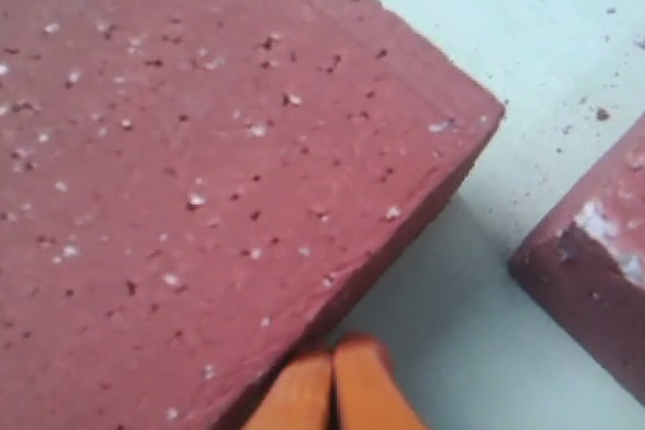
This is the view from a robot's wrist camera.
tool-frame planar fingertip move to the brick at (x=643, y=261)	Right 51 millimeters, then up 27 millimeters.
